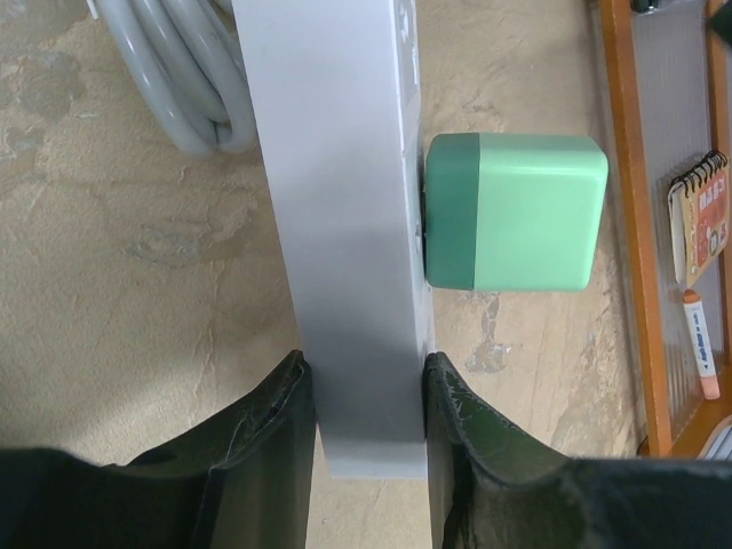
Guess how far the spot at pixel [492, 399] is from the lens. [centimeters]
About 27.4 centimeters.
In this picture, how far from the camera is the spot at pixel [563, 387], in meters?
About 0.317 meters.
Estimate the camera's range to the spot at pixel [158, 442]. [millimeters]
About 168 millimeters.
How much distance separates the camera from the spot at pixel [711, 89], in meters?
About 0.392 meters.
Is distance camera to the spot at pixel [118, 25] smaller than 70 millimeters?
No.
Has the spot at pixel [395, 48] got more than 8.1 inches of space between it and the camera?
No.
